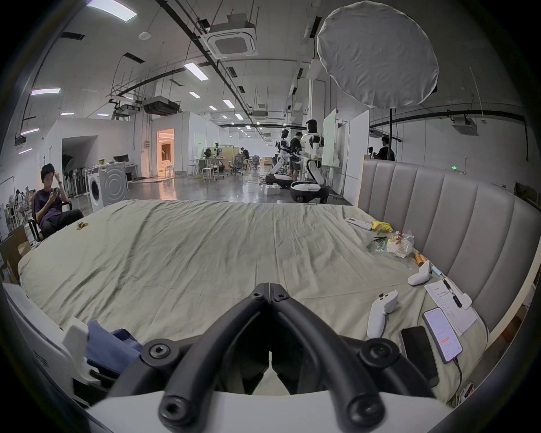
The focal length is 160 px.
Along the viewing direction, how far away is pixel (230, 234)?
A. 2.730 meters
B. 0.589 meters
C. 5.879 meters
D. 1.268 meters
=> B
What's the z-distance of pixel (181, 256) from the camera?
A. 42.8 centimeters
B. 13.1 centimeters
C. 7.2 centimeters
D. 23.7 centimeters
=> A
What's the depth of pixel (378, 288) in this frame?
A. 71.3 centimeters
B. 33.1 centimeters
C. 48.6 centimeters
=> B
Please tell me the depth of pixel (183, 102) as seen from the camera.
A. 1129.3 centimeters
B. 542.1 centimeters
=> B
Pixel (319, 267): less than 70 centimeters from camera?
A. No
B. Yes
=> B
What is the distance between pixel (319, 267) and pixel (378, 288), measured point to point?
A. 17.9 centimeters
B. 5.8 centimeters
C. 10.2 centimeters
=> A
